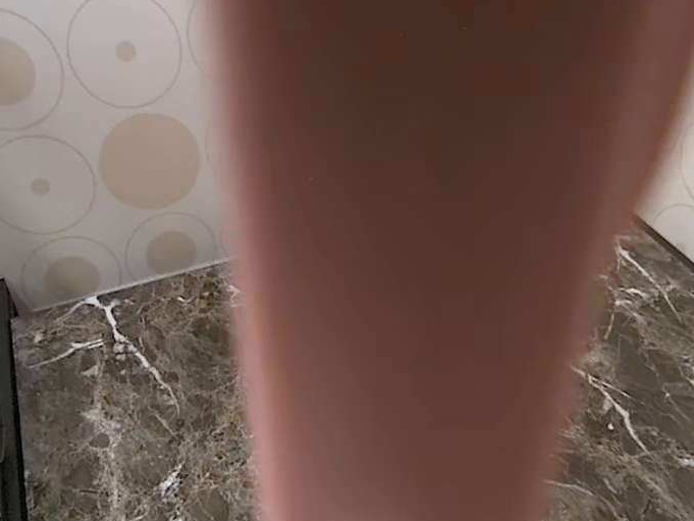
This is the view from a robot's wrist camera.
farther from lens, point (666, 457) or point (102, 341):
Point (102, 341).
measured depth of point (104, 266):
0.79 meters.
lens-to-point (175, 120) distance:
0.75 meters.
